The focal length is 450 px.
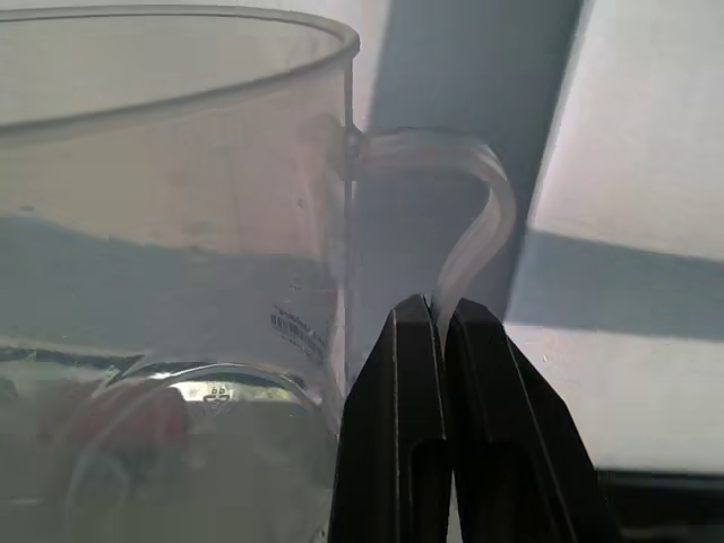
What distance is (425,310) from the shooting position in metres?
0.082

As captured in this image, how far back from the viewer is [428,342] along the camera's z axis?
7.4 centimetres

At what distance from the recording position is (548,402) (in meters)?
0.067

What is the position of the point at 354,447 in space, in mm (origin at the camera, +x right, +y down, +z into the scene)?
(0, 25, 62)

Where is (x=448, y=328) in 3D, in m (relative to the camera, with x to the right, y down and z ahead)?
(0.016, 0.010, 0.079)

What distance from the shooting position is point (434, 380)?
66mm

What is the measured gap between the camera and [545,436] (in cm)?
6.3

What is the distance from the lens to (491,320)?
78mm

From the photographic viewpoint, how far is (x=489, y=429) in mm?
60

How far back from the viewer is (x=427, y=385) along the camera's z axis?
66 millimetres

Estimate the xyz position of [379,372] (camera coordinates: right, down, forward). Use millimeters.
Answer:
(4, 16, 72)

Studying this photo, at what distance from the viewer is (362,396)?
2.75 inches
